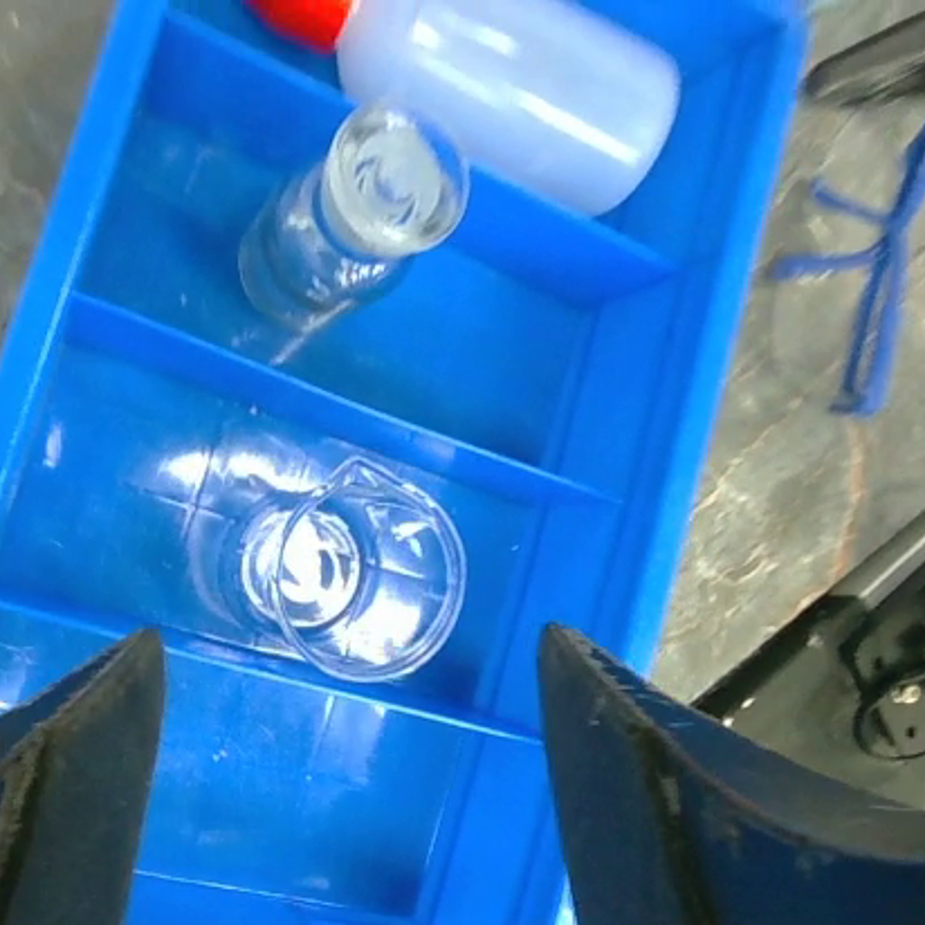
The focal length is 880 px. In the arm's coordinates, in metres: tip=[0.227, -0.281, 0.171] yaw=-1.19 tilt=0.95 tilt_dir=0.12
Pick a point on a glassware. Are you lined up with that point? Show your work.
Glassware: pixel (326, 248)
Spot straight below the gripper: (198, 608)
Gap right in the image ≈ 0.022 m
Gap up in the image ≈ 0.100 m
Image right, in the arm's axes = (cos(yaw), sin(yaw)) = (cos(-1.19), sin(-1.19)) = (0.372, -0.928)
Image up, in the arm's axes = (-sin(yaw), cos(yaw)) = (0.928, 0.372)
Move = gap right × image right + gap up × image up = 0.022 × (0.372, -0.928) + 0.100 × (0.928, 0.372) = (0.101, 0.017) m
Goal = tip + move = (0.227, -0.281) + (0.101, 0.017) = (0.328, -0.264) m
Distance to move = √(0.101² + 0.017²) = 0.102 m
Lined up (within 0.02 m)? 0.102 ≥ 0.02, so no
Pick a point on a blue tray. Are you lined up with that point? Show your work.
Blue tray: pixel (351, 881)
Spot straight below the gripper: (198, 608)
Gap right in the image ≈ 0.056 m
Gap up in the image ≈ -0.100 m
Image right, in the arm's axes = (cos(yaw), sin(yaw)) = (cos(-1.19), sin(-1.19)) = (0.372, -0.928)
Image up, in the arm's axes = (-sin(yaw), cos(yaw)) = (0.928, 0.372)
Move = gap right × image right + gap up × image up = 0.056 × (0.372, -0.928) + (-0.100) × (0.928, 0.372) = (-0.072, -0.089) m
Goal = tip + move = (0.227, -0.281) + (-0.072, -0.089) = (0.155, -0.370) m
Distance to move = √((-0.072)² + (-0.089)²) = 0.114 m
Lined up (within 0.02 m)? 0.114 ≥ 0.02, so no
